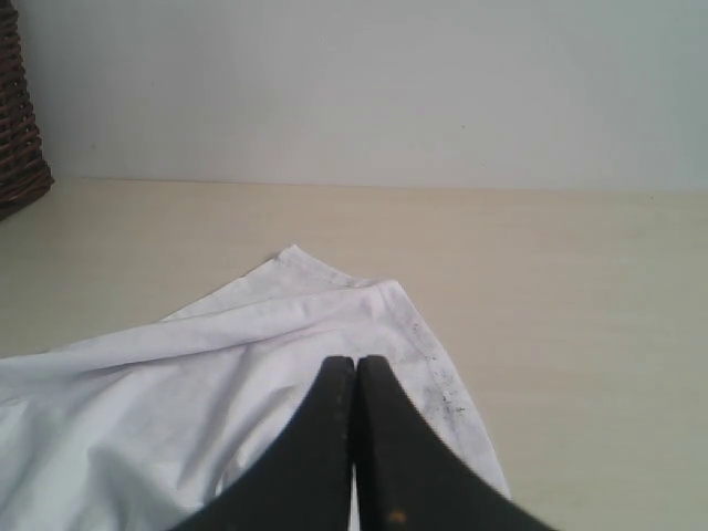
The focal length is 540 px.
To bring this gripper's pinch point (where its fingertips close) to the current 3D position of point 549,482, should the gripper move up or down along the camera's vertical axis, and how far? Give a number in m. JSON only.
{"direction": "down", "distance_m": 0.109}

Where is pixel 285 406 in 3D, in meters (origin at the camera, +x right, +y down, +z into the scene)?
(-0.044, 0.108, 0.362)

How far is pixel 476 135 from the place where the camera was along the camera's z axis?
0.641 m

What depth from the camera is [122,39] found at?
1.952ft

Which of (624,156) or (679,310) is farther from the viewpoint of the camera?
(624,156)

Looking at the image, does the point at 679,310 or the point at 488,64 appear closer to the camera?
the point at 679,310

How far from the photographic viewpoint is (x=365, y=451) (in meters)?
0.091

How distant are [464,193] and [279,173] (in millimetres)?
231

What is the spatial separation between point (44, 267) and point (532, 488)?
45.3cm

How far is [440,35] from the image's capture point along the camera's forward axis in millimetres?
579

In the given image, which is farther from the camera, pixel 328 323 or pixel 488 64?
pixel 488 64

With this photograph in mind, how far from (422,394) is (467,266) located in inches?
7.16

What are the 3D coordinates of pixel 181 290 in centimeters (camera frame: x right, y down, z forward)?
(-15.1, 4.1, 48.5)

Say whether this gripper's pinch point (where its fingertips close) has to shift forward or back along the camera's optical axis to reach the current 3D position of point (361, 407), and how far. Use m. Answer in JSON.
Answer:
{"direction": "back", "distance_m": 0.024}

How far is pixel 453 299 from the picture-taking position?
482mm

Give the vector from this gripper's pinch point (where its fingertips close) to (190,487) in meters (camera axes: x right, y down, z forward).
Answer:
(-0.092, 0.102, 0.187)

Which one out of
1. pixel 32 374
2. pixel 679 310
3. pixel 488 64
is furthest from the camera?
pixel 488 64

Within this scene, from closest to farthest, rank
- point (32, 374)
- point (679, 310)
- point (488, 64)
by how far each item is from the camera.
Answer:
point (32, 374), point (679, 310), point (488, 64)

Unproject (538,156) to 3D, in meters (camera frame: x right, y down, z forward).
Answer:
(0.221, -0.104, 0.653)

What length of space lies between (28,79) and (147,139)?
5.56 inches

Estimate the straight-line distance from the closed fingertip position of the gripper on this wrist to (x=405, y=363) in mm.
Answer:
295

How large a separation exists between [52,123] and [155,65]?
0.154 metres

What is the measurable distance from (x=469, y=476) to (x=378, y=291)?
40.5 cm

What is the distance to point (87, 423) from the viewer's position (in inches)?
13.60

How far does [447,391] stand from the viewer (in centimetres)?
38.5

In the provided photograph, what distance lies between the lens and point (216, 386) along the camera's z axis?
1.239 ft

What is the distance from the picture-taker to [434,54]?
0.591 meters
